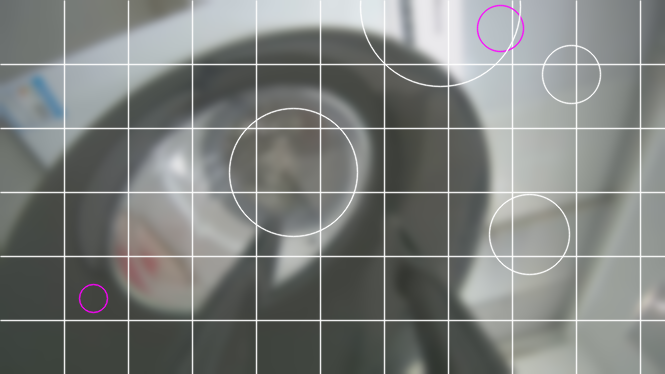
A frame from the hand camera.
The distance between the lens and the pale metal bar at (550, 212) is 1.8 m.
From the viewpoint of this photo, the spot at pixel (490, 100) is 1.3 m away.
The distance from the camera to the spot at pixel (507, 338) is 2.4 m.
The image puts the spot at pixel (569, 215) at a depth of 1.8 m.
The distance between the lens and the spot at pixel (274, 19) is 0.4 m.
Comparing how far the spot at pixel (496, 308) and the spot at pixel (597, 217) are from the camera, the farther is the spot at pixel (496, 308).
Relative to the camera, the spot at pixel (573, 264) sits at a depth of 2.0 m.
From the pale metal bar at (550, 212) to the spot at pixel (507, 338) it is 1.4 m.
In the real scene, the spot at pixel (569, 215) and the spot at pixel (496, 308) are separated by 1.0 m, point to point.
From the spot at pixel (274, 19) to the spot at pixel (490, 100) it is 1.3 m.
